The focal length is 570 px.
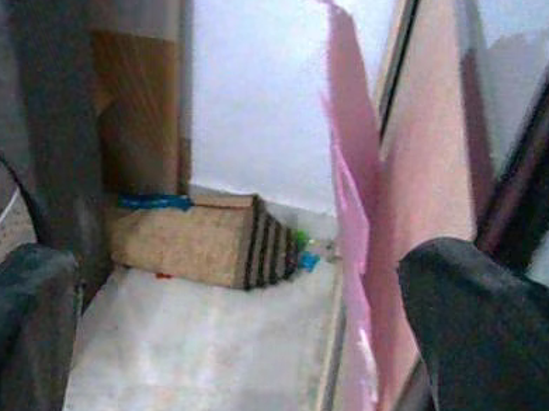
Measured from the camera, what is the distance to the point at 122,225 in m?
1.11

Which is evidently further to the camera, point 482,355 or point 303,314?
point 303,314

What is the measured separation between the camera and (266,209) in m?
1.22

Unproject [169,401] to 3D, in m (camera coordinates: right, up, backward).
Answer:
(-0.172, -0.322, -0.910)

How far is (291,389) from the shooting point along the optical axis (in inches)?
37.99

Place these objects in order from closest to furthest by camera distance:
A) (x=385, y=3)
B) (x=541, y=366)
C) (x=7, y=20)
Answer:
(x=541, y=366), (x=7, y=20), (x=385, y=3)

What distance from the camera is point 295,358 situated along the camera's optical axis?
101.4cm

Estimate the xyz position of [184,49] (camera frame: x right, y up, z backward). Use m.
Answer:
(-0.168, 0.291, -1.060)

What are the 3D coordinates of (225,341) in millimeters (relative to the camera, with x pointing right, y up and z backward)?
(-89, -246, -1021)

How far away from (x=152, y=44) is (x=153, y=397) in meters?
0.62

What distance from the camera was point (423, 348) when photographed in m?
0.10

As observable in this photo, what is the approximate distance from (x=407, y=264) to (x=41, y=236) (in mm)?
838

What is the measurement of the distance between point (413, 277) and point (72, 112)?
82.1cm

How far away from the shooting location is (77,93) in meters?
0.85

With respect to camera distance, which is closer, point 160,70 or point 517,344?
point 517,344

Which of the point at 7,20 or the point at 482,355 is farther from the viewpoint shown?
the point at 7,20

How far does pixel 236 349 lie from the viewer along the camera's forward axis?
3.308ft

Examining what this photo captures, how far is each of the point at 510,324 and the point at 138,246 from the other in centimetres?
106.8

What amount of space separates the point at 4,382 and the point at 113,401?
3.007ft

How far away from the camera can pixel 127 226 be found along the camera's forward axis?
1.11 m

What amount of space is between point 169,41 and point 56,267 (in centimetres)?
98.8

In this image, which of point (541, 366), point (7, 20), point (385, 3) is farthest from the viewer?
point (385, 3)

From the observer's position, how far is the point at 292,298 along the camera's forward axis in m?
1.13
